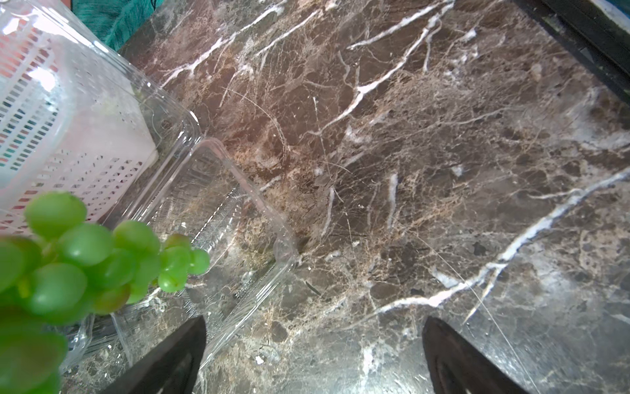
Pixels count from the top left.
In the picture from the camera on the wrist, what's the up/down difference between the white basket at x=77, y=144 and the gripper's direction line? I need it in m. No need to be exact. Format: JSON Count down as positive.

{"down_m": -0.04}

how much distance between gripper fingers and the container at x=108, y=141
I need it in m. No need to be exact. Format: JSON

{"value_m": 0.27}

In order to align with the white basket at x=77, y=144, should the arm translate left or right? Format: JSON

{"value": "left"}

